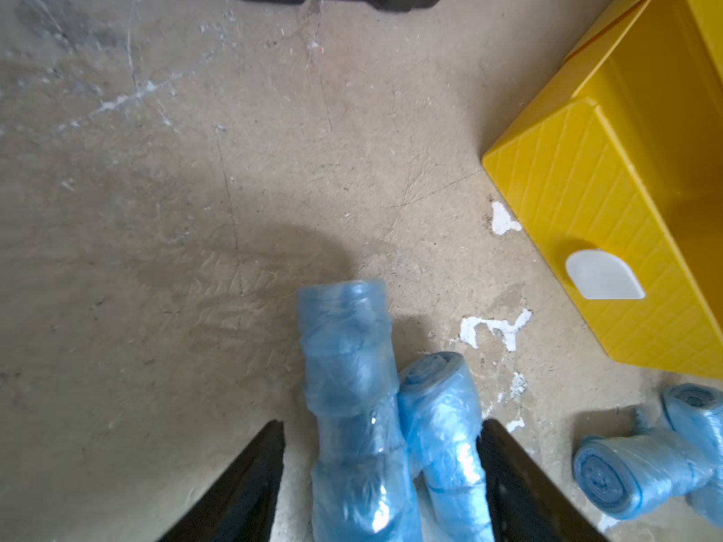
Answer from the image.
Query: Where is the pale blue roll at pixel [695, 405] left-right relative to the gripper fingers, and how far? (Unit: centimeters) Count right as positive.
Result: 25.0
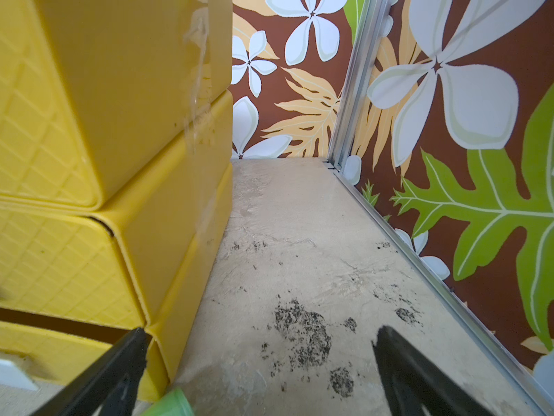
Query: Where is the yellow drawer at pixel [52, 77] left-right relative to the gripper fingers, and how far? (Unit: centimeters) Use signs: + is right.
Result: -5.9
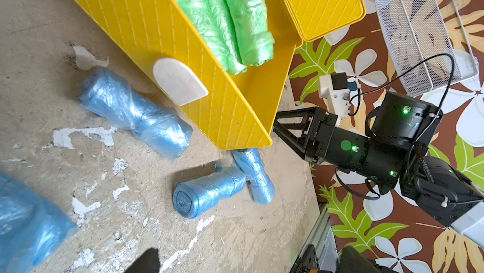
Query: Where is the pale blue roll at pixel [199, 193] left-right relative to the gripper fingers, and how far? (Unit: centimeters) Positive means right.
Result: -5.8
